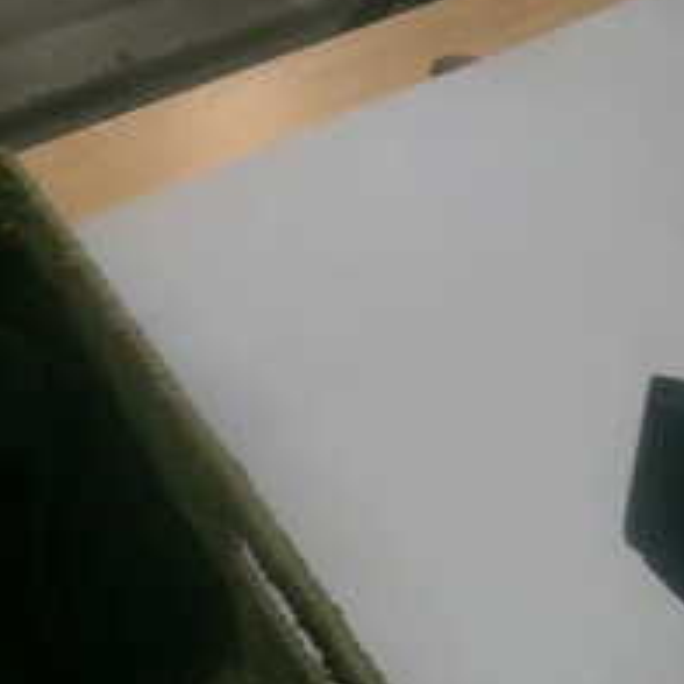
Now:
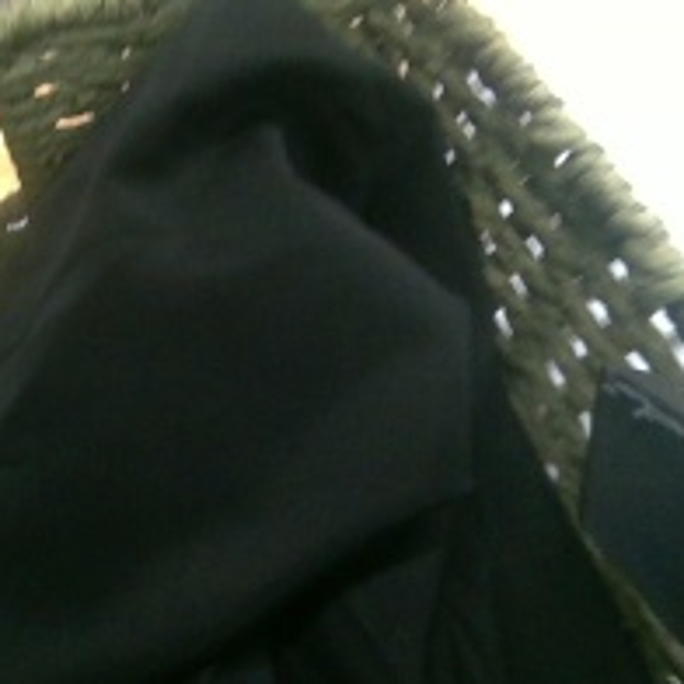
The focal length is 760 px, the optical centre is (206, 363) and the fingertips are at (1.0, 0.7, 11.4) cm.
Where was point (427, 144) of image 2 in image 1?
[27, 269]
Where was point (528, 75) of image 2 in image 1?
[65, 230]
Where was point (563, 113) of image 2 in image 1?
[78, 248]
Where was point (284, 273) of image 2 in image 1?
out of view
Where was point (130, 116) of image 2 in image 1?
out of view
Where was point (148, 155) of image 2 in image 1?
out of view
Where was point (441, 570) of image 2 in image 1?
[57, 494]
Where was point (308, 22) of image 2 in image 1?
out of view
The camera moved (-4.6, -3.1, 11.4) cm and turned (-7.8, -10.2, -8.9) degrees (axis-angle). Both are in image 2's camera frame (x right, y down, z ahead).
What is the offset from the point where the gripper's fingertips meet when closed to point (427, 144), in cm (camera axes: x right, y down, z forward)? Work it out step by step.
Same point in image 1: (27, 269)
Lens distortion: small
Without the rotation = (27, 269) rotated by (7.8, 10.2, 8.9) degrees = (187, 149)
Disparity in x = 187 - 427 = -240 px
Pixels from centre = 187 - 206 = -19 px
Depth = (focal length * move right - pixels from centre * move ahead) / disparity = (760 * (-4.6) - (-19) * 11.4) / (-240) = (-3496 - (-216.6)) / (-240) = -3279.4 / (-240) = 13.7 cm
Right of the camera = (x - centre x) * depth / focal length = (427 - 206) * 13.7 / 760 = 4.0 cm
Down from the camera = (y - centre y) * depth / focal length = (144 - 363) * 13.7 / 760 = -3.9 cm
From the fingertips = (right, down, depth) - fingertips = (4.0, -3.9, 13.7) - (1.0, 0.7, 11.4) = (3.0, -4.6, 2.3) cm
Between the fingers? no
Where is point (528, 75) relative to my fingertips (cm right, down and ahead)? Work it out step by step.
Same point in image 1: (65, 230)
Lens distortion: small
Without the rotation = (65, 230) rotated by (7.8, 10.2, 8.9) degrees = (230, 113)
Disparity in x = 230 - 528 = -298 px
Pixels from centre = 230 - 206 = 24 px
Depth = (focal length * move right - pixels from centre * move ahead) / disparity = (760 * (-4.6) - 24 * 11.4) / (-298) = (-3496 - 273.6) / (-298) = -3769.6 / (-298) = 12.6 cm
Right of the camera = (x - centre x) * depth / focal length = (528 - 206) * 12.6 / 760 = 5.3 cm
Down from the camera = (y - centre y) * depth / focal length = (75 - 363) * 12.6 / 760 = -4.8 cm
From the fingertips = (right, down, depth) - fingertips = (5.3, -4.8, 12.6) - (1.0, 0.7, 11.4) = (4.3, -5.5, 1.2) cm
Between the fingers? no
